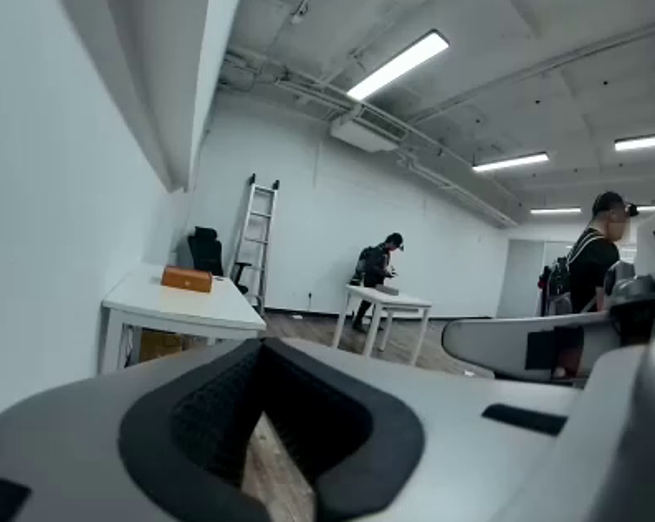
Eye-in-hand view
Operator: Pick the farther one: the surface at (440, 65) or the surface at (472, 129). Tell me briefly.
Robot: Farther: the surface at (472, 129)
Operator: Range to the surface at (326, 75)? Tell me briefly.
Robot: Its depth is about 274 cm.
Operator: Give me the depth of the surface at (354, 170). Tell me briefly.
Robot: 432 cm from the camera.
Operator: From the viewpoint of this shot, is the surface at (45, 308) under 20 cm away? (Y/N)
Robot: N.
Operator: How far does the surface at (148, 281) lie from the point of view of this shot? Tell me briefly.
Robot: It's roughly 102 cm from the lens.
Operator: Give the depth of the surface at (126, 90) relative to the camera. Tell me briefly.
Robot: That's 39 cm.
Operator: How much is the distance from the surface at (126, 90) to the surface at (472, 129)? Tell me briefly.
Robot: About 502 cm, straight-line.
